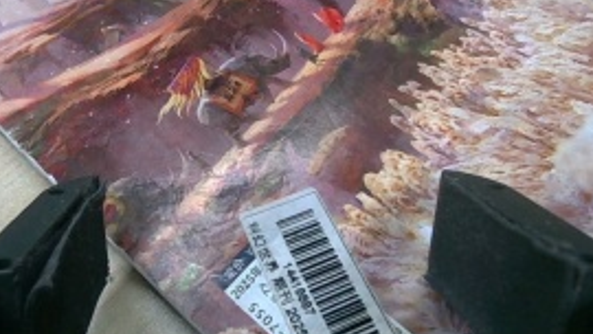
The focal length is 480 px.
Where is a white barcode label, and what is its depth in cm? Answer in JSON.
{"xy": [341, 328], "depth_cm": 10.0}
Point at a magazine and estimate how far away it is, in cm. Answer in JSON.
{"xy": [253, 60], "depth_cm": 13.6}
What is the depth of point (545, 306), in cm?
6.5
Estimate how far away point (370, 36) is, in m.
0.140
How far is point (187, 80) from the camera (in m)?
0.133
